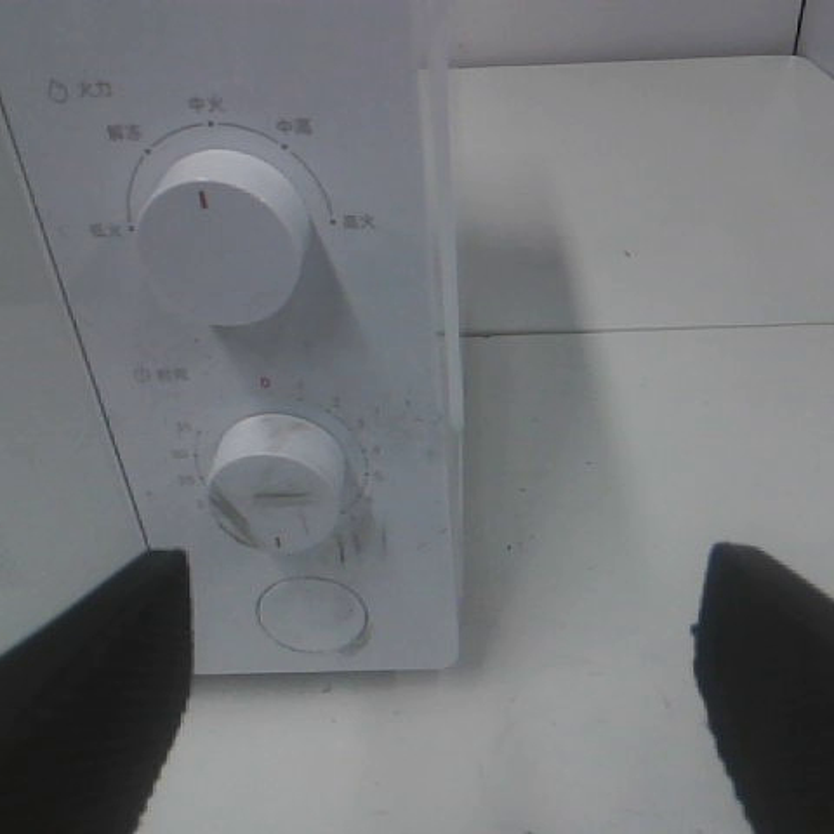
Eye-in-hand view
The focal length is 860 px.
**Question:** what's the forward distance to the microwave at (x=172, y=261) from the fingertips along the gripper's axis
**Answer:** 9.1 cm or so.

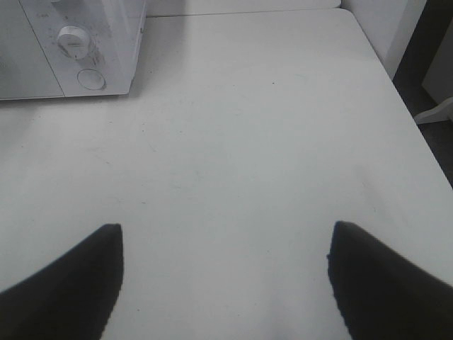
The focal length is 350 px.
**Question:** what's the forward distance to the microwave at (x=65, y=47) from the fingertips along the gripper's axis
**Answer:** 35.5 cm or so.

